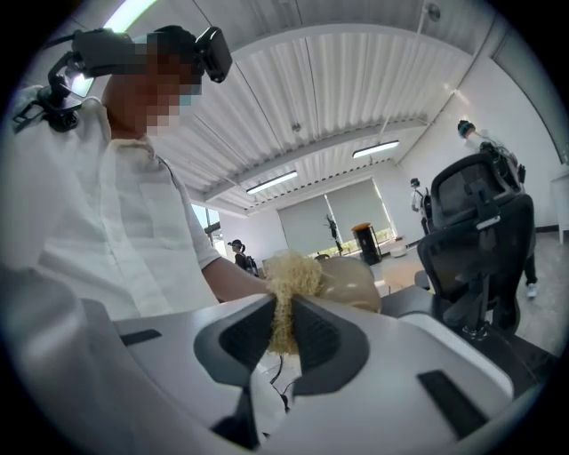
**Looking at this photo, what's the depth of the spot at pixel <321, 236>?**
Approx. 382 cm

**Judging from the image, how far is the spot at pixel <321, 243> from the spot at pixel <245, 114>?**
Approx. 343 cm

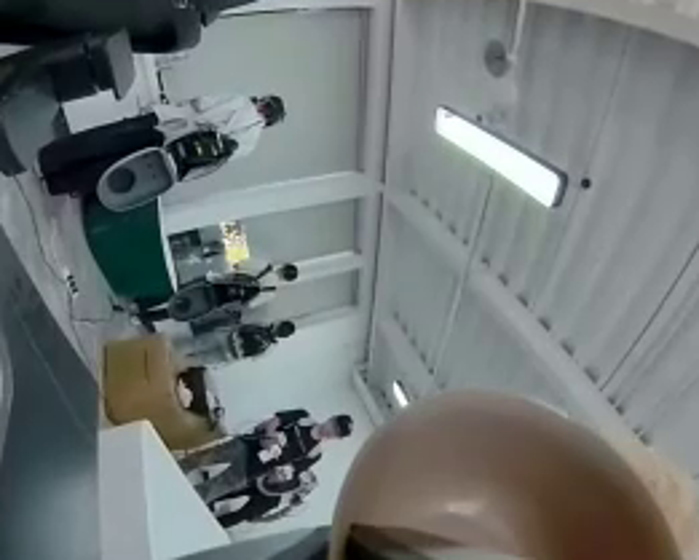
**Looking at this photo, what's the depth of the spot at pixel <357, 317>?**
Approx. 478 cm

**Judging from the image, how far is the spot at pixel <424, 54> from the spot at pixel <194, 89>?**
Approx. 187 cm

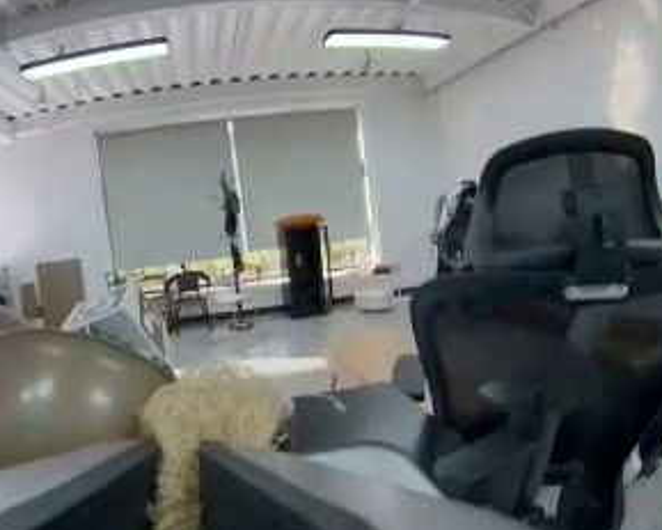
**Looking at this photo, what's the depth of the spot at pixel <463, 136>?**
Approx. 419 cm

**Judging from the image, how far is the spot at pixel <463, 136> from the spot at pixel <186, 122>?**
Approx. 323 cm

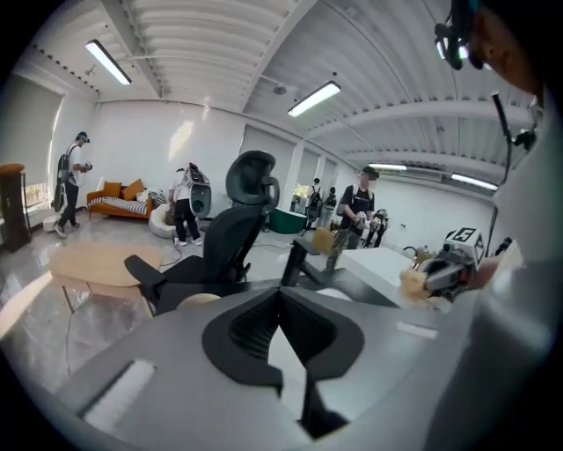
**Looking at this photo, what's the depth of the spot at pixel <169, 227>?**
Approx. 183 cm

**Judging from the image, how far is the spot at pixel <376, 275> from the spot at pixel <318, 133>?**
Approx. 330 cm

